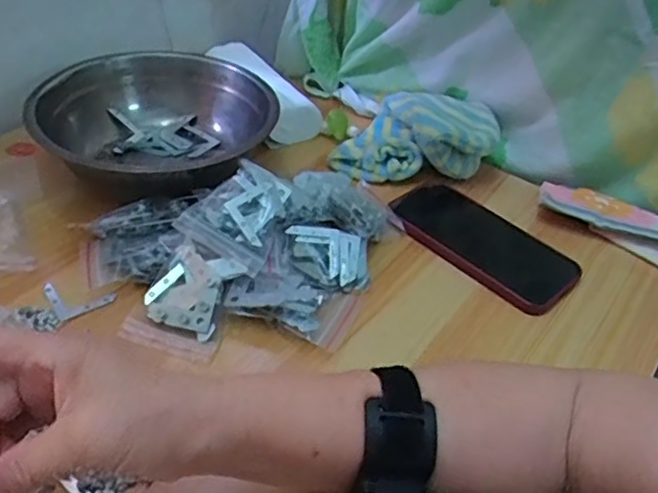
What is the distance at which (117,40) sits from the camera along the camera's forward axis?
0.678 m

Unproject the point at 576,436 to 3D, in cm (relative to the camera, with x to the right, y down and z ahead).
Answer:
(12.4, 9.6, 30.7)

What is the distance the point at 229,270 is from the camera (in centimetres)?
44.9

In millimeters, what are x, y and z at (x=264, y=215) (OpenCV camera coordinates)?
(-49, -23, 463)

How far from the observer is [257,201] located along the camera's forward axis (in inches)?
18.51

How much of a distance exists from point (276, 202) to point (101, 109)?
0.254 metres

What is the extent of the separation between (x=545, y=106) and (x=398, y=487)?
0.437 metres

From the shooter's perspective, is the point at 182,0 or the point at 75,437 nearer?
the point at 75,437

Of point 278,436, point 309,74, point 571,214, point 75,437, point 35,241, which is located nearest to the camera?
point 75,437

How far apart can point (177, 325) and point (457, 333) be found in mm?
204

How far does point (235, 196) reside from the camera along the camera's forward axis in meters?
0.464

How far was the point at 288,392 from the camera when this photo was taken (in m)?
0.297

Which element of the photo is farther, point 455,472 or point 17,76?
point 17,76

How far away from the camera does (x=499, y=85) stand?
2.022 feet

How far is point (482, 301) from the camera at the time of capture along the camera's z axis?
48.5cm

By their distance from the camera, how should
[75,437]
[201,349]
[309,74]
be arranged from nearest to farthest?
[75,437] → [201,349] → [309,74]

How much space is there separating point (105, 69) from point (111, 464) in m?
0.445

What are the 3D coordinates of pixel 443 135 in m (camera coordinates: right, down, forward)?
(0.104, -0.101, 0.557)

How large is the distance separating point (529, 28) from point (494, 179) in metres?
0.145

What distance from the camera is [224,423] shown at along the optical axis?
11.00 inches

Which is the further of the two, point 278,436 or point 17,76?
point 17,76

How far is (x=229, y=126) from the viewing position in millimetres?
616

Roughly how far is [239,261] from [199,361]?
0.260 ft
